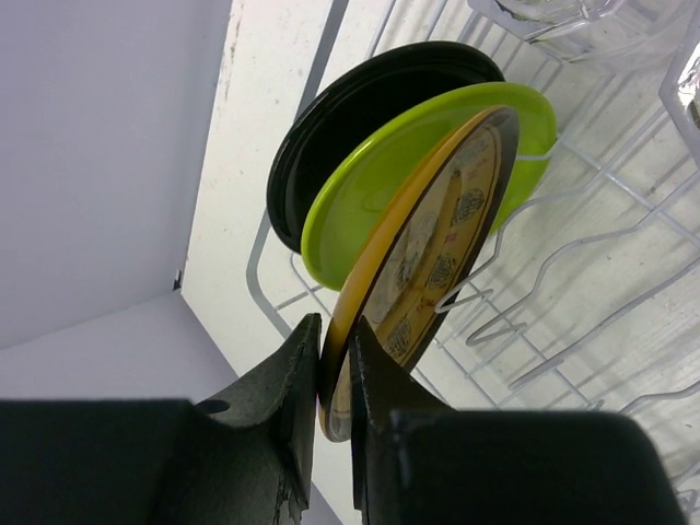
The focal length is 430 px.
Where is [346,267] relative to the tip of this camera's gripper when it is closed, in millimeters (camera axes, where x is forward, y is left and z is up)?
(80, -2, 24)

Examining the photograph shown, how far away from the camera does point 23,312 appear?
1.845 ft

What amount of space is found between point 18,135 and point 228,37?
222 mm

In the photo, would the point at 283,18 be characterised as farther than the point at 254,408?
Yes

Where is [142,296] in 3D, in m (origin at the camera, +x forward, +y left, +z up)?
(0.708, 0.358, -0.052)

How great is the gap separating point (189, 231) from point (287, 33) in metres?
0.370

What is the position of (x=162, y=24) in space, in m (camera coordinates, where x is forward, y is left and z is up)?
(0.416, 0.192, 0.238)

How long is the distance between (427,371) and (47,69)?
0.434 metres

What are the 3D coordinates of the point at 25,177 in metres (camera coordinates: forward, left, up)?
(0.435, 0.342, 0.091)

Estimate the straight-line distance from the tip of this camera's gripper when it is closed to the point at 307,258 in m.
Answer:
0.071

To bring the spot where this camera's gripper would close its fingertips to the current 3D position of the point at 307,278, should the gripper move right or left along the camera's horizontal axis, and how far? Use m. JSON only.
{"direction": "left", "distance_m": 0.044}

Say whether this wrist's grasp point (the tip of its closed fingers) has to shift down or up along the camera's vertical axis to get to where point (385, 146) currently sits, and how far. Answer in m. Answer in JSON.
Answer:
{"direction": "up", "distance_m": 0.074}

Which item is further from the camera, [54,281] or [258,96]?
[54,281]

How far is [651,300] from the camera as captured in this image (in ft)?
0.780

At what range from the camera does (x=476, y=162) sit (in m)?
0.177

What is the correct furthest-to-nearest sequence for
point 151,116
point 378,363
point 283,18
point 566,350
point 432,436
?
point 151,116, point 283,18, point 566,350, point 378,363, point 432,436

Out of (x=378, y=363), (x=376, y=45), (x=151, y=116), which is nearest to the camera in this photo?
(x=378, y=363)

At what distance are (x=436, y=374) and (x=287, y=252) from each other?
207 millimetres

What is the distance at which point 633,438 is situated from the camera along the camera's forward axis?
3.4cm

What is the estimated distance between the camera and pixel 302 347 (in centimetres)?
10.4

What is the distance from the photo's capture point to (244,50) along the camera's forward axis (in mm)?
416

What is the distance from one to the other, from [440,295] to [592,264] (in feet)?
0.338

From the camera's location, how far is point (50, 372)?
0.602 meters

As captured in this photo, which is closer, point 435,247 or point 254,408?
point 254,408

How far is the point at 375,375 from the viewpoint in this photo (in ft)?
0.286

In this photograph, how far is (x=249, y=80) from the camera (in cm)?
42.5

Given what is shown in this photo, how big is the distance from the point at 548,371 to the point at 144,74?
471mm
